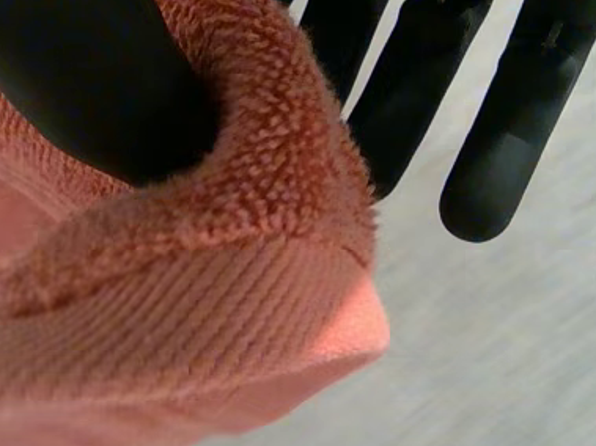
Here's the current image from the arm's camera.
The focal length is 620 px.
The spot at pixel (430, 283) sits 470 mm from the camera.
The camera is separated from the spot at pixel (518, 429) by 471 mm.
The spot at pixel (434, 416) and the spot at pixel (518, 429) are 63 mm apart.
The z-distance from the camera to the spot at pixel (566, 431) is 469 mm.
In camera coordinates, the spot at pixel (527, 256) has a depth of 468 mm.
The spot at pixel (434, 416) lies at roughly 472 mm from the camera.
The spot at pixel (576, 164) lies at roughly 465 mm from the camera.
